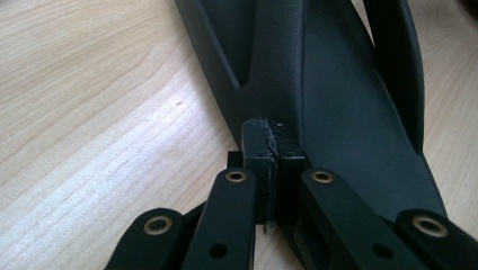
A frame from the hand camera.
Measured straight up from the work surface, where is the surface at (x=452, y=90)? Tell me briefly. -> The surface at (x=452, y=90) is 0.0 cm above the work surface.
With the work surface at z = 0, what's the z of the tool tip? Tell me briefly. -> The tool tip's height over the work surface is 2.7 cm.
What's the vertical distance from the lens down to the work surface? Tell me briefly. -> The camera is 12.8 cm above the work surface.
